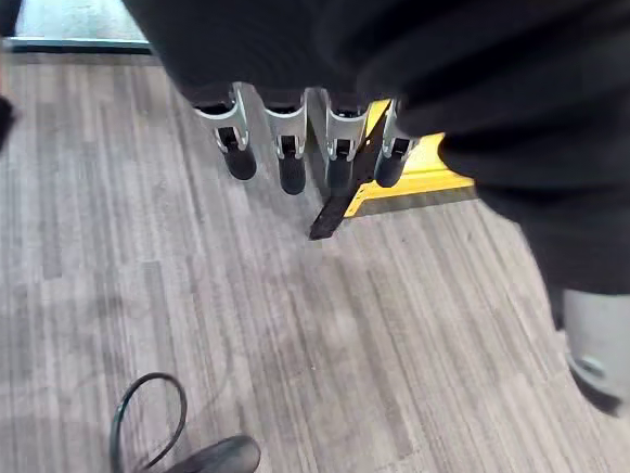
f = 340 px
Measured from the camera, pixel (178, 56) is 0.077 meters away.
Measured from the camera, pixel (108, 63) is 0.781 meters away.
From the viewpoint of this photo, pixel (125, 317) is 0.568 meters away.
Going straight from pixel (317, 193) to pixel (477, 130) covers 0.723 meters.
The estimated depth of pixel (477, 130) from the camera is 0.068 meters.
